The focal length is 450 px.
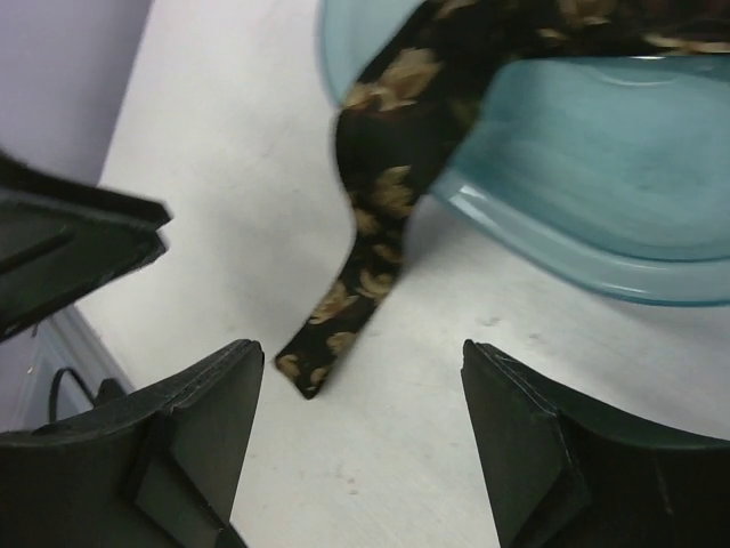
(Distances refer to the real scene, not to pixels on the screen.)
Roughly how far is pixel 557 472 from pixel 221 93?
40.8 centimetres

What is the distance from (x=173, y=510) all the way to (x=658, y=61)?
10.34 inches

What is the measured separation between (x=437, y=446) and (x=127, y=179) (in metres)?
0.423

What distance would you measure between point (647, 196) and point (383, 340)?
16.8 cm

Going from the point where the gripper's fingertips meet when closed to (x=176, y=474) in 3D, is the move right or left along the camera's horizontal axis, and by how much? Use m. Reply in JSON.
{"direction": "left", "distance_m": 0.032}

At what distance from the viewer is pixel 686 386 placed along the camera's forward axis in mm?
202

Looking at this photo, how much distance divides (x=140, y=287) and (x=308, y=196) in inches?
9.45

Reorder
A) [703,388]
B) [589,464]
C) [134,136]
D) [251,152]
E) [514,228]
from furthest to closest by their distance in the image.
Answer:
[134,136] → [251,152] → [703,388] → [514,228] → [589,464]

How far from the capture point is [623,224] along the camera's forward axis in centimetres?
21.8

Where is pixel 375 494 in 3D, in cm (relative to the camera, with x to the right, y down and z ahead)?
(0.9, 14.6, 29.3)

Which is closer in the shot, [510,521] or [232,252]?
[510,521]

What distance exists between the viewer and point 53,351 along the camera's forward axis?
0.572 metres

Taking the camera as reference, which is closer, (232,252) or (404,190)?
(404,190)

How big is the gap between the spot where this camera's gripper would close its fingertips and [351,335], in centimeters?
15.2

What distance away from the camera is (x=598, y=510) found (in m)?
0.064

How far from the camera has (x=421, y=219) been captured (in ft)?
0.924

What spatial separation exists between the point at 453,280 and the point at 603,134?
4.32 inches

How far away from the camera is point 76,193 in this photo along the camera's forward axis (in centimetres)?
24.3

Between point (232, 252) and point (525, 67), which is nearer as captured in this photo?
point (525, 67)

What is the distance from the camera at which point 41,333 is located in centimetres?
59.2

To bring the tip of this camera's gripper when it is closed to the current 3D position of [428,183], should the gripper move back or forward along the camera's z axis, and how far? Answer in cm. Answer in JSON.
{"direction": "forward", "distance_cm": 3.9}

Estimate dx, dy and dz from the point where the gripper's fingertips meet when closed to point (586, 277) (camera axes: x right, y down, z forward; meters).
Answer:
(0.080, -0.017, 0.005)

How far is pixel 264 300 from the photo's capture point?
14.13 inches

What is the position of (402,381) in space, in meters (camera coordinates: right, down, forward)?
(0.025, 0.069, 0.285)

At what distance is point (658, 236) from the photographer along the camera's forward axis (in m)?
0.210

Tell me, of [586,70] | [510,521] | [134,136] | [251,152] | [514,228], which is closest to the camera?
[510,521]

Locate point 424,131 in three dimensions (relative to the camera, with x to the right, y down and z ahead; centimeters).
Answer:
(2.6, -5.8, 18.6)
